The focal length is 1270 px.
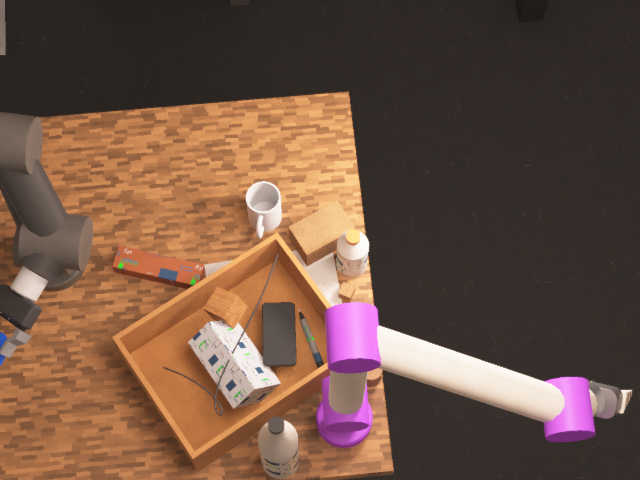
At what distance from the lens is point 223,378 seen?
2539 millimetres

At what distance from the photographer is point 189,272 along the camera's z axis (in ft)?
8.82

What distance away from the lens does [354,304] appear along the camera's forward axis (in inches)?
81.52

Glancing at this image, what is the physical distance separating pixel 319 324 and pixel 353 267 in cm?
14.1

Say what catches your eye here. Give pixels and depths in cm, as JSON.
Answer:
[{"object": "mug", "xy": [263, 207], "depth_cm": 278.2}, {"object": "bottle", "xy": [279, 448], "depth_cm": 236.6}]

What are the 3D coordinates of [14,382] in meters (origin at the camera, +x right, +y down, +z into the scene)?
(-0.634, 0.296, 2.636)

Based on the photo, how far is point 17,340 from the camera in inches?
90.94

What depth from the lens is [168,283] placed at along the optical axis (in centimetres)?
270.7

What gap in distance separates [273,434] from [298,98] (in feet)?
2.92

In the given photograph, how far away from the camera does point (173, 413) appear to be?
260.8 centimetres

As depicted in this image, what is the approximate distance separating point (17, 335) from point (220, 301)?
1.471ft

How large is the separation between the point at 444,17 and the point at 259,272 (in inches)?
62.29

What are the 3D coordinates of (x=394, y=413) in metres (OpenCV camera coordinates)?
(0.207, 0.481, 3.522)

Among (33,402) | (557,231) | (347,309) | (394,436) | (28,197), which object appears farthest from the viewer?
(557,231)

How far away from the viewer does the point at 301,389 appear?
2532 millimetres

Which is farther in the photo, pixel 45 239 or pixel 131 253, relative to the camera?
pixel 131 253

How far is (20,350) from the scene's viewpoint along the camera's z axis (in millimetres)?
2662

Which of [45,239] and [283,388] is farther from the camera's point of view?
[283,388]
